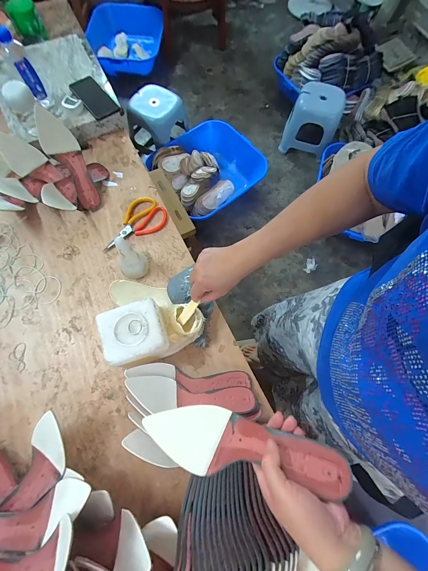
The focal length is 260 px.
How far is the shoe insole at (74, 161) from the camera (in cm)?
66.2
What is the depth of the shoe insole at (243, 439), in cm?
34.6
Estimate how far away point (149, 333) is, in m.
0.497
